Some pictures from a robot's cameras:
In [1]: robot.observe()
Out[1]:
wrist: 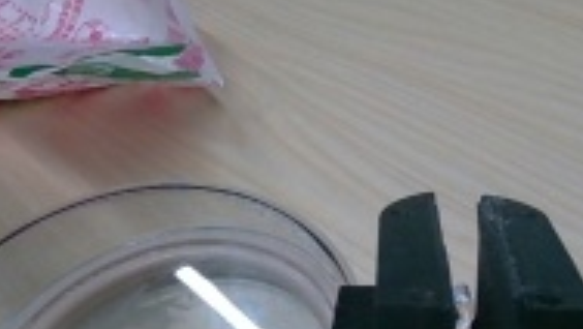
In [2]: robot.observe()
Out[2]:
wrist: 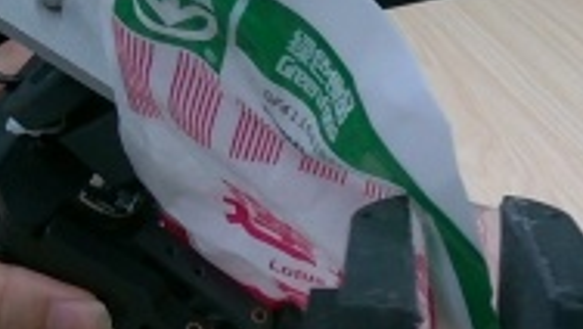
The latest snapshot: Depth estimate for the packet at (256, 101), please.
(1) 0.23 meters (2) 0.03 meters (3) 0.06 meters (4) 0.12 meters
(4)
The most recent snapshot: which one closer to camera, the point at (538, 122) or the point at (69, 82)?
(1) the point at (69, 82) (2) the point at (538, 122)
(1)
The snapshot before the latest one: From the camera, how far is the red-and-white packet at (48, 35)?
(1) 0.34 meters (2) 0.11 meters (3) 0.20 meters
(1)
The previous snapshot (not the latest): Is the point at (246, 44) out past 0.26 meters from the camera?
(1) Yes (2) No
(1)
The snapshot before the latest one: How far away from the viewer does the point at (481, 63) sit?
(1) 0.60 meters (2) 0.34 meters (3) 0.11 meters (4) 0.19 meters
(2)
